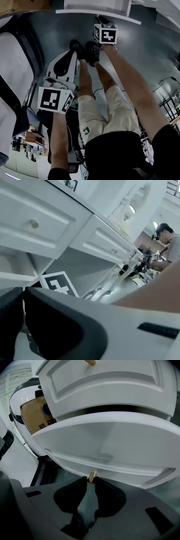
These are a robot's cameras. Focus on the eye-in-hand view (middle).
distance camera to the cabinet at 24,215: 27 centimetres
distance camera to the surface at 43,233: 36 centimetres
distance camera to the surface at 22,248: 34 centimetres
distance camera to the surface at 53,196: 29 centimetres
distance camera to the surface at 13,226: 27 centimetres
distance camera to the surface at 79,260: 118 centimetres
